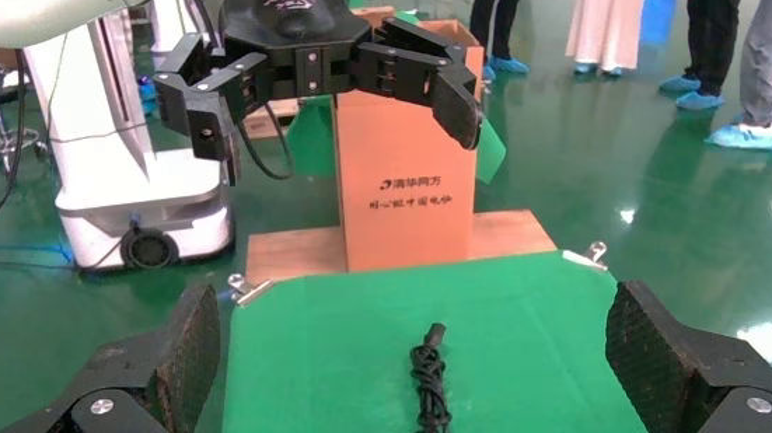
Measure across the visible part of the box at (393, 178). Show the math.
True size ≈ 42.5 cm
Opposite edges: (340, 182), (474, 173)
Apparent size = √((474 − 340)² + (182 − 173)²) = 134 px
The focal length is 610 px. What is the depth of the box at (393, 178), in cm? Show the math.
Distance from the camera = focal length × true size ÷ apparent size = 610 × 42.5 ÷ 134 = 193.5 cm
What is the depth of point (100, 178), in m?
2.23
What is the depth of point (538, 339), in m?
0.87
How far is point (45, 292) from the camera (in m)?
2.37
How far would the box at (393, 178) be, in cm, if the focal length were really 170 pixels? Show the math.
Distance from the camera = focal length × true size ÷ apparent size = 170 × 42.5 ÷ 134 = 53.9 cm
